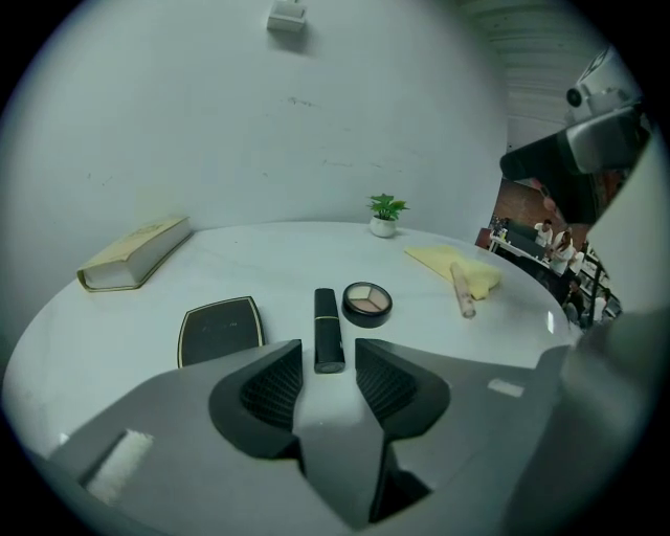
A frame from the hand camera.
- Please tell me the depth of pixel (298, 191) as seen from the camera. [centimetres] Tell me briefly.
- 39.4 centimeters from the camera.
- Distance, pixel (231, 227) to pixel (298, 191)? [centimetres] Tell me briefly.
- My estimate is 19.8 centimeters.
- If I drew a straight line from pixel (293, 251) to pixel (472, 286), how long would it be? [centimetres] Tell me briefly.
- Around 28.7 centimeters, point to point.
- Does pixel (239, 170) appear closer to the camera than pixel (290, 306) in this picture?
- No
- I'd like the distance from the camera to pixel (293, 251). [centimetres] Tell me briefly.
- The depth is 26.3 centimeters.
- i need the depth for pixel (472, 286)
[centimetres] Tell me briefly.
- Close to 18.4 centimeters.
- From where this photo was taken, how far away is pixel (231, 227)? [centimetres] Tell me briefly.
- Around 35.5 centimeters.
